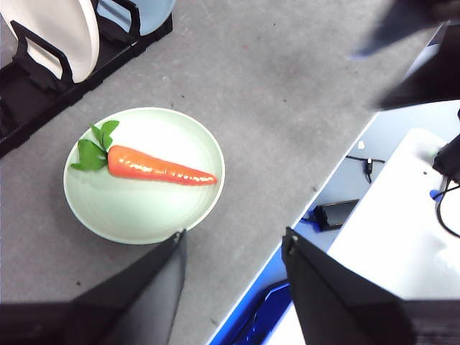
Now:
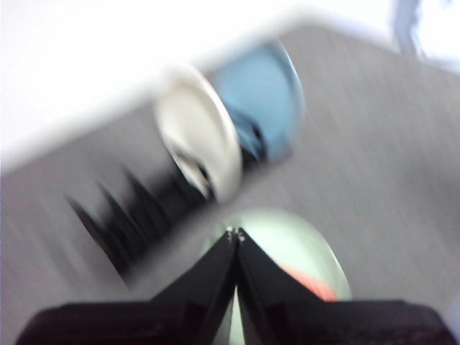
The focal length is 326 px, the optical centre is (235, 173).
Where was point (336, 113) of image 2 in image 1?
out of view
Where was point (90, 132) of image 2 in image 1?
out of view
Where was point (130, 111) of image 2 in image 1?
out of view
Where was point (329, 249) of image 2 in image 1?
[216, 140]
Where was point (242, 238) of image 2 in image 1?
on the gripper
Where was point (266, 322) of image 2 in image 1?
on the gripper
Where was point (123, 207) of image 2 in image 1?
out of view
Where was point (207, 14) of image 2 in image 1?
out of view
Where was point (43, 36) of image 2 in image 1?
out of view
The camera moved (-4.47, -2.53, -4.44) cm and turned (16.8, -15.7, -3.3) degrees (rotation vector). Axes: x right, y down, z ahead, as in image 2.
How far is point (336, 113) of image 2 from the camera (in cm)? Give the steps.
Same point in image 1: out of view, so can't triangulate
Depth by eye ≈ 76.2 cm
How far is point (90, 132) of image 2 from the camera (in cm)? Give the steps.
Same point in image 1: out of view, so can't triangulate
Depth by eye ≈ 77.3 cm
